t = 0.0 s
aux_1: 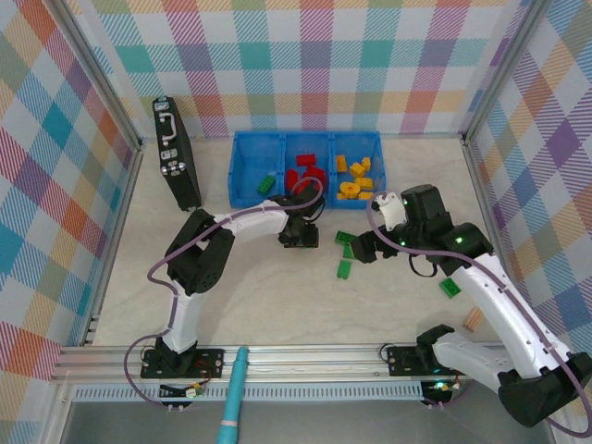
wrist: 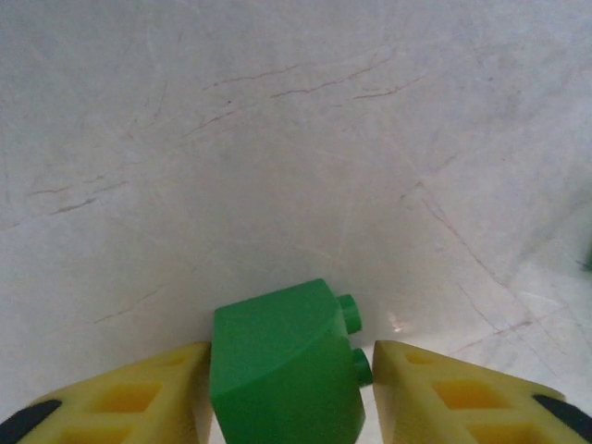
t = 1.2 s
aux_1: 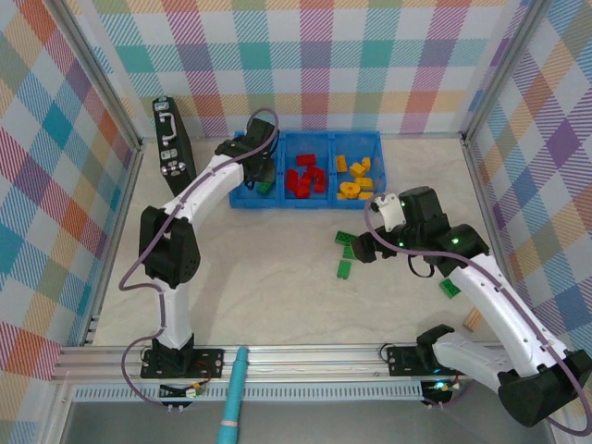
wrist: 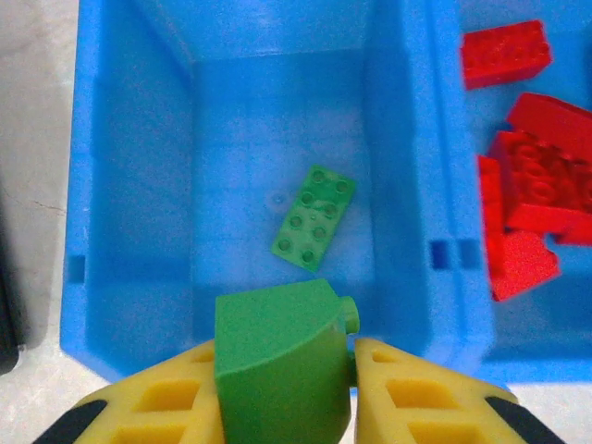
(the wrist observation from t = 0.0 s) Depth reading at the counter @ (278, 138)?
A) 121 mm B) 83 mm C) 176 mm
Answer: B
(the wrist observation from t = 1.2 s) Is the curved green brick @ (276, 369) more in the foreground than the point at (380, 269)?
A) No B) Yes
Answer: B
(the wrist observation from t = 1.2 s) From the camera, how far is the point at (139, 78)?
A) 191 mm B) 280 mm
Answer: A
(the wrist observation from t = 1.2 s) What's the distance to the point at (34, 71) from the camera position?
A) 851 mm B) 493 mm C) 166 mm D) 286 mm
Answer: D
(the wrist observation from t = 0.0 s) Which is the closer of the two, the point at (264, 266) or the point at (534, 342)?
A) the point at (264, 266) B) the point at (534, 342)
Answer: A
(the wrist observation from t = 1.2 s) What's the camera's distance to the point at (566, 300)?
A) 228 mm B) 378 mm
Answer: A
